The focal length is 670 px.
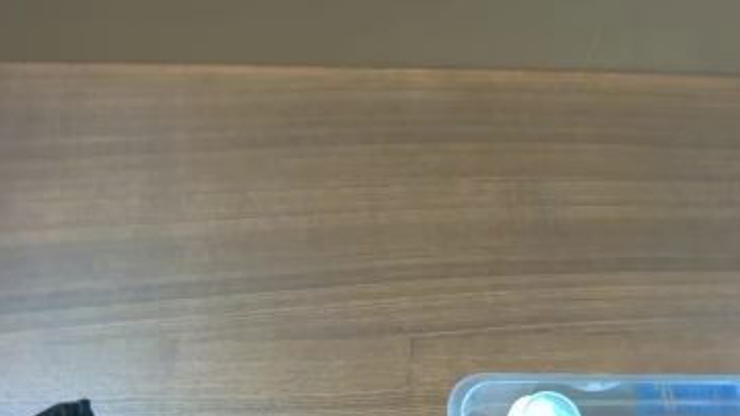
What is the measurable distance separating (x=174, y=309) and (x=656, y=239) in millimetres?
383

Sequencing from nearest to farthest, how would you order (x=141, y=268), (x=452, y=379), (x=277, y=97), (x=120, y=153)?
(x=452, y=379) → (x=141, y=268) → (x=120, y=153) → (x=277, y=97)

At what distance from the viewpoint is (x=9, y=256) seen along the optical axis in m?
0.519

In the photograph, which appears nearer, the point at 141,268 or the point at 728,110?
the point at 141,268

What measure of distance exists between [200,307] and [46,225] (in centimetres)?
14.5

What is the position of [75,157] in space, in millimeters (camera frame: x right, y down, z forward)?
(-243, -42, 576)

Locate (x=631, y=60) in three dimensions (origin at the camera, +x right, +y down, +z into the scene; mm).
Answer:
(259, -146, 639)

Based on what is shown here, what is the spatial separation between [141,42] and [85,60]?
0.196 feet

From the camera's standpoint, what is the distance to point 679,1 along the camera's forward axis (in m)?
0.579

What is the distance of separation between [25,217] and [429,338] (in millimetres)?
327

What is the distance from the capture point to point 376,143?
592 mm

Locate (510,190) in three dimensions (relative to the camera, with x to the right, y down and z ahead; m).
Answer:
(0.121, -0.015, 0.564)

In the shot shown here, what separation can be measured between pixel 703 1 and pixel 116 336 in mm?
562

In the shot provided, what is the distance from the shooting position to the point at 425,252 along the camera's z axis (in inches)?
20.75

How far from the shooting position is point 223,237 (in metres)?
0.532

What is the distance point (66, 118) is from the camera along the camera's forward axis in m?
0.600

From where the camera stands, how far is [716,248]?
53.5 cm

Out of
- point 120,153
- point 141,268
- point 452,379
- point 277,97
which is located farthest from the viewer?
point 277,97

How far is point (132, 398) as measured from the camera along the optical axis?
457 mm

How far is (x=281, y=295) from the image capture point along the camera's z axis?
503 millimetres

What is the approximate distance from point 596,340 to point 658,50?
1.024 feet

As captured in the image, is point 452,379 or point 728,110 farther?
point 728,110

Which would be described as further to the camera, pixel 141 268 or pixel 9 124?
pixel 9 124
